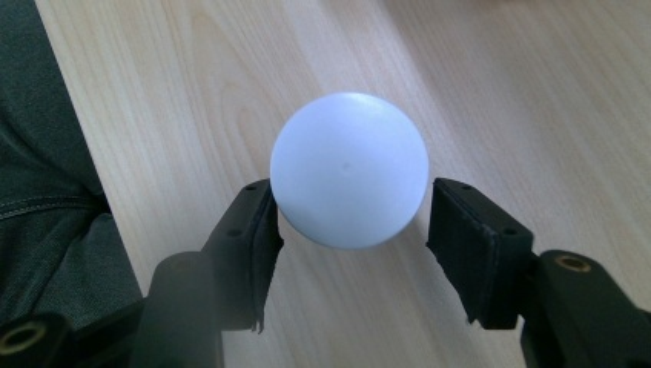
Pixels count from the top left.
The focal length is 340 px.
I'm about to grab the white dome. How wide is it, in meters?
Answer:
0.040 metres.
